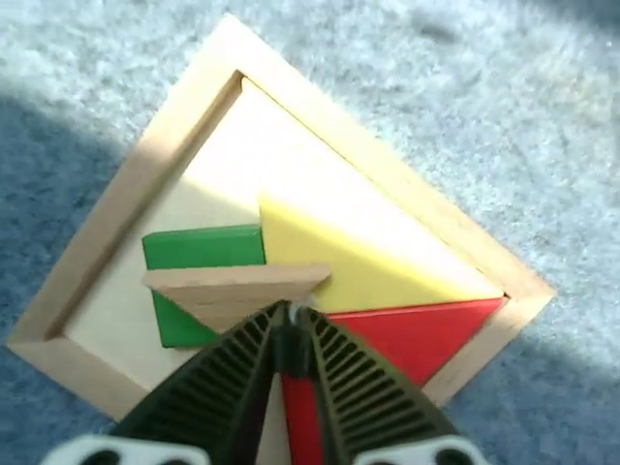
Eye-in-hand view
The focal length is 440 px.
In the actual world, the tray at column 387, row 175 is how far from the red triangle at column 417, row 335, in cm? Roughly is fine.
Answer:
5 cm.
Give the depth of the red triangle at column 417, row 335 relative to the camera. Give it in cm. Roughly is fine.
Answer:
13 cm.
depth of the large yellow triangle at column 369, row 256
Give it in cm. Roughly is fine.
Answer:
13 cm.
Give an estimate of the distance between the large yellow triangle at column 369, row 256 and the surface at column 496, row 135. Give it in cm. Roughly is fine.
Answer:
5 cm.
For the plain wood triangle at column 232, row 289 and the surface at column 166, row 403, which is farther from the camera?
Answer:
The plain wood triangle at column 232, row 289.
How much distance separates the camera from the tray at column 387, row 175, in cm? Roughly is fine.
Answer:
12 cm.
